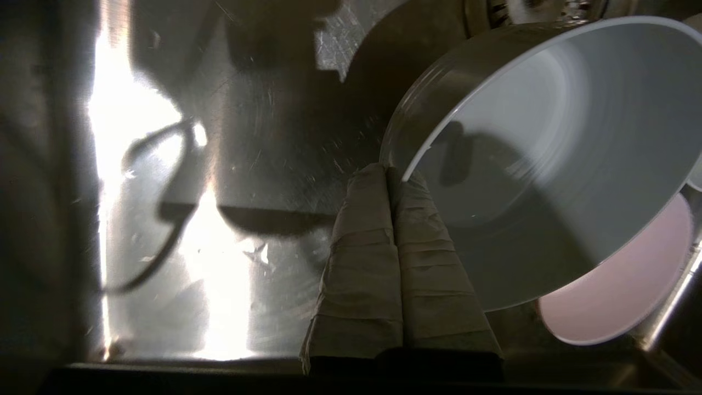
Operator: Find the distance between the surface at (380, 115) and the camera.
Robot: 23 cm
Operator: What's the z-distance of the surface at (390, 95) from the camera?
Robot: 23 cm
